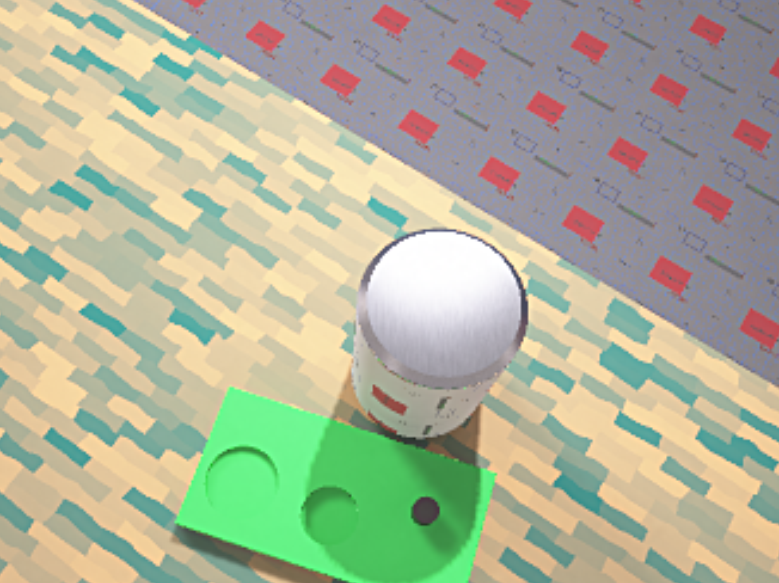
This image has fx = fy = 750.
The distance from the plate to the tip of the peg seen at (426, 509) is 0.5 in.
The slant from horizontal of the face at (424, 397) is 89°.
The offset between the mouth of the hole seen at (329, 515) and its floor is 0.2 in.
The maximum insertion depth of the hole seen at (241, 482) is 0.2 in.
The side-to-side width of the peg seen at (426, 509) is 0.5 in.
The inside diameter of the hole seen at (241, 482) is 1.5 in.
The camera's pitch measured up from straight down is 23°.
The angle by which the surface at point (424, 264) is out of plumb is 90°.
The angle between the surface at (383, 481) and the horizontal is 0°.
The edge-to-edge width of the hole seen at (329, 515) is 1.2 in.
